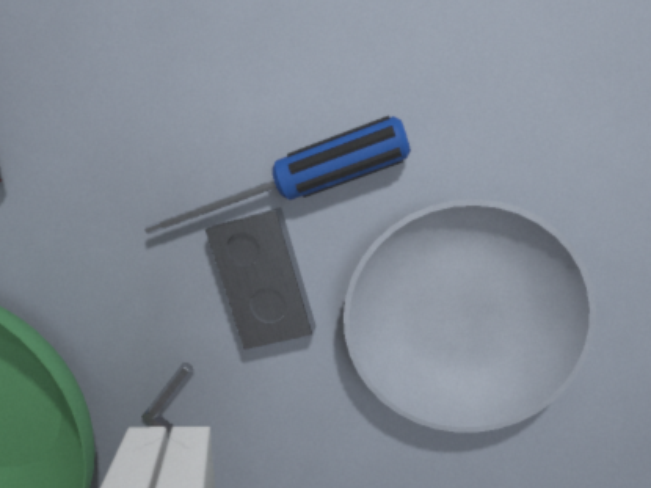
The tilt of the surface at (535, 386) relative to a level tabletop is 53°.
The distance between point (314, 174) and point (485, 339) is 5.1 in.
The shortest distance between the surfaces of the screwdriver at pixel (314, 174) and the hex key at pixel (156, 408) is 3.2 in.
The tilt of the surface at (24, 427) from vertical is 90°.
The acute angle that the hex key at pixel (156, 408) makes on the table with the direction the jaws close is 53°.
